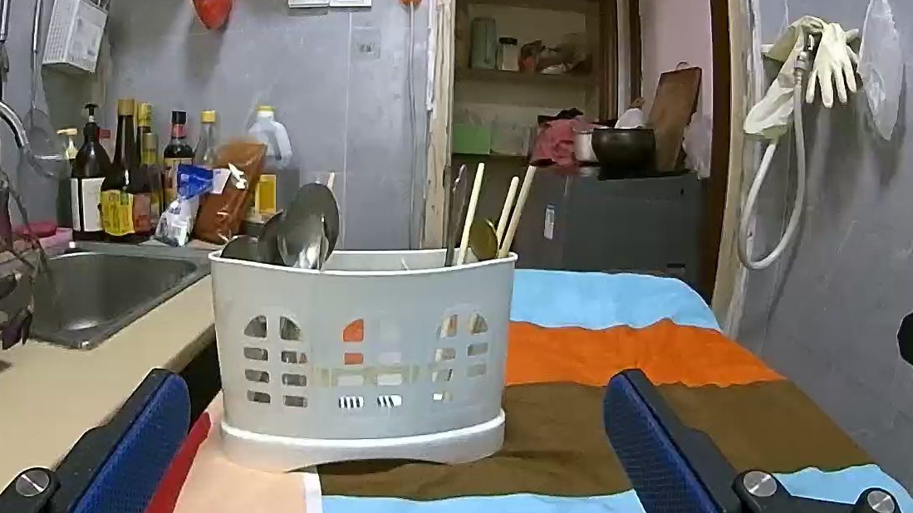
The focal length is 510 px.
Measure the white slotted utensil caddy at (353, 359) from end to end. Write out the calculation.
Real size ≈ 17.4 cm
Opposite edges: (220, 361), (505, 358)
Apparent size = √((505 - 220)² + (361 - 358)²) = 285 px
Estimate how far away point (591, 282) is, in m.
0.642
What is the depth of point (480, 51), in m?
2.206
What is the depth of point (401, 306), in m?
0.276
